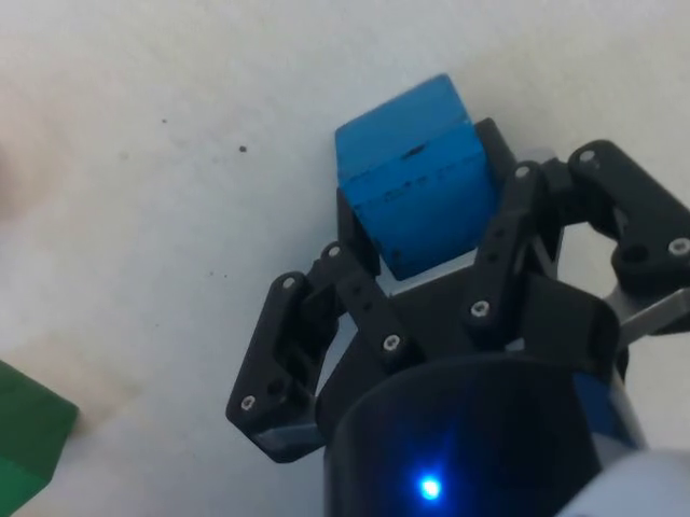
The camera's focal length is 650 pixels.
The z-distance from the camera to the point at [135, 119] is 26 cm.
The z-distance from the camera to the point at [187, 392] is 34 cm.
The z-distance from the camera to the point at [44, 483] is 30 cm.
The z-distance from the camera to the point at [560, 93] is 27 cm.
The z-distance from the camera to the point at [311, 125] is 27 cm.
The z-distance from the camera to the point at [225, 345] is 32 cm.
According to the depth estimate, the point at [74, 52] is 25 cm from the camera.
